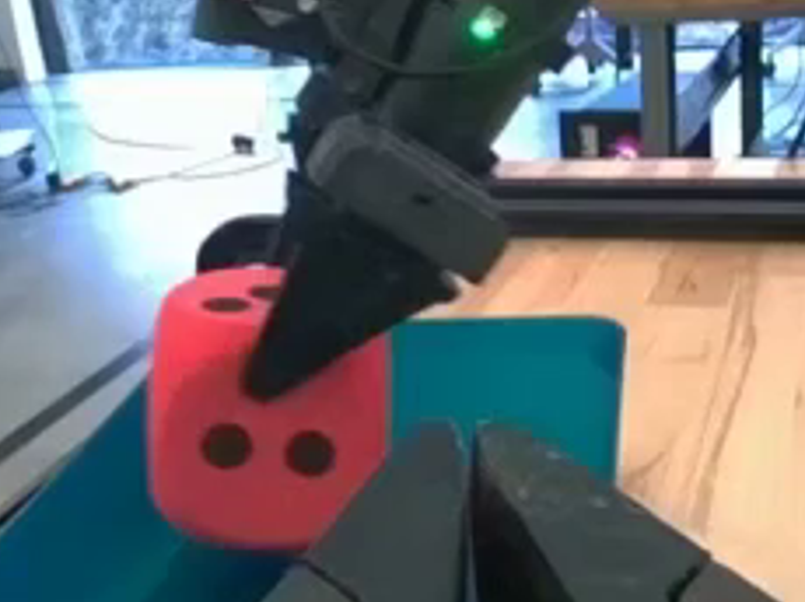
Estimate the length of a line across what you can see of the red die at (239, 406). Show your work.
Physical size ≈ 7.7 cm
Edge pixels: (153, 399), (390, 419)
Size in pixels = √((390 - 153)² + (419 - 399)²) = 238 px
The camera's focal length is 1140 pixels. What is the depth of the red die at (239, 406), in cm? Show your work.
Depth = focal length · physical size / size in pixels = 1140 · 7.7 / 238 = 36.9 cm
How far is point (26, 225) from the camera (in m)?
4.046
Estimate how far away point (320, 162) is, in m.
0.300
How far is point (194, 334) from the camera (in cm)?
36.7
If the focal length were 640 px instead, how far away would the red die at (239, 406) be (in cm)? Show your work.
Depth = focal length · physical size / size in pixels = 640 · 7.7 / 238 = 20.7 cm
